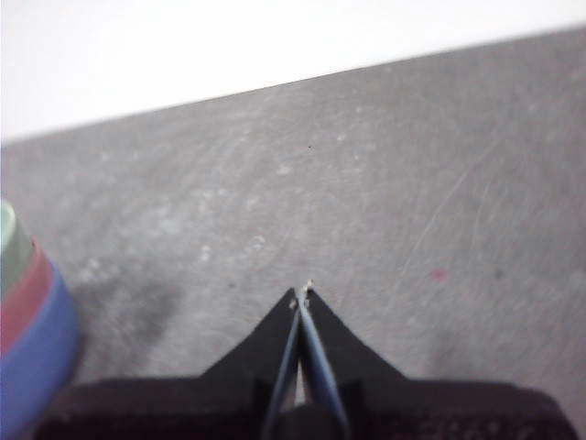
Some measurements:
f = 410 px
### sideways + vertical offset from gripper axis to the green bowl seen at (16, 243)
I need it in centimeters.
left: 16.6 cm; down: 2.9 cm

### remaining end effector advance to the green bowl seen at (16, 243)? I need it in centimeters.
10.6 cm

